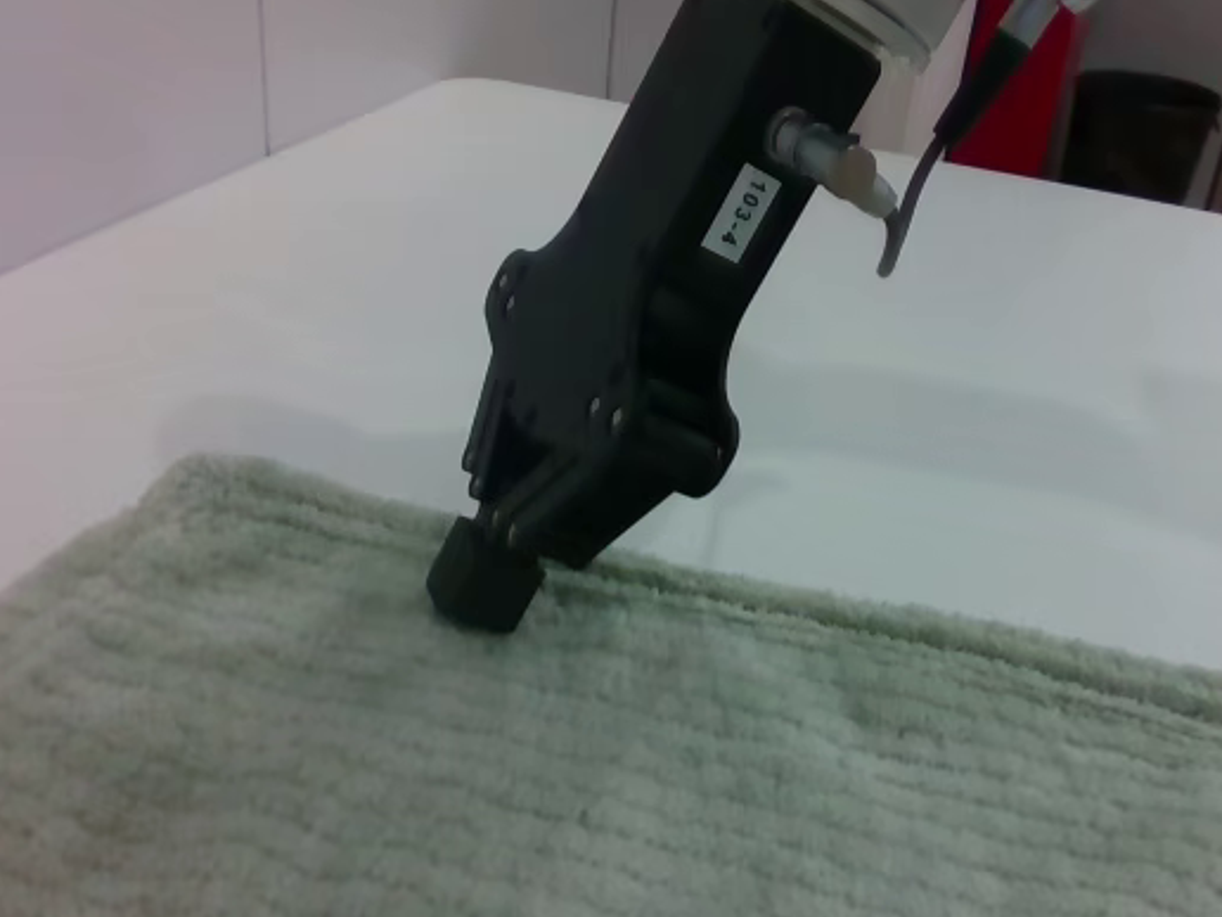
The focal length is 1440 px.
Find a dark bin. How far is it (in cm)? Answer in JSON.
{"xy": [1140, 131], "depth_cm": 254.1}
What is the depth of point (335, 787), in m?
0.269
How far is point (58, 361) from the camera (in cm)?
41.7
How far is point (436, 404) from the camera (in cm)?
41.5
